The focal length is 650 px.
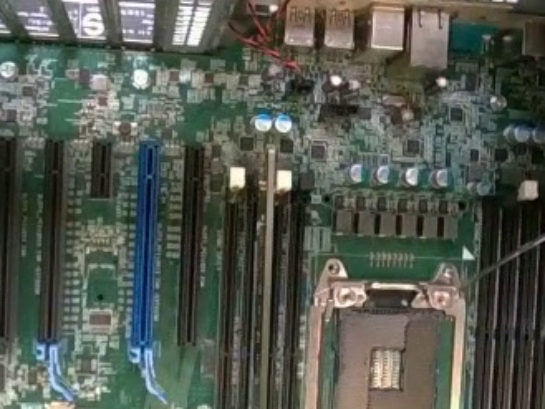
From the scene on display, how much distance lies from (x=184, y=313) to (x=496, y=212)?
0.156 metres

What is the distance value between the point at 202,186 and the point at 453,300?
13.2cm

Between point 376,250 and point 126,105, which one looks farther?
point 376,250

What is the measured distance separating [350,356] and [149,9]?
179mm

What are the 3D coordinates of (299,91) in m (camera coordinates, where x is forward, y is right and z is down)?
(0.293, 0.011, -0.049)

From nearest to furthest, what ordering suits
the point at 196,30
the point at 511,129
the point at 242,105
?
the point at 196,30
the point at 242,105
the point at 511,129

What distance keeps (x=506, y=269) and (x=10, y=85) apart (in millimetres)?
245

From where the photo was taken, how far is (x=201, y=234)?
291 mm

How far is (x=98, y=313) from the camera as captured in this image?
287 mm

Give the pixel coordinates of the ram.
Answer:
(260, 312)

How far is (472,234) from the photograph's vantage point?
32.4cm

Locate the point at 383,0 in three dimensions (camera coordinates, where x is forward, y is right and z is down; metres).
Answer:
(0.282, 0.046, -0.085)

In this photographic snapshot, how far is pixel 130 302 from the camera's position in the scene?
29.1 centimetres

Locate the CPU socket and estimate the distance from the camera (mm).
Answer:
(388, 368), 313 mm

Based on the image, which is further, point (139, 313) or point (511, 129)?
point (511, 129)

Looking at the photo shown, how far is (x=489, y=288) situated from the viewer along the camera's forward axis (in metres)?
0.322

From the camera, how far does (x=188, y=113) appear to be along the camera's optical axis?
0.977 ft

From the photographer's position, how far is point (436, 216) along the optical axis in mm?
314

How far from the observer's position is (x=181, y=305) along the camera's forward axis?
28.6cm
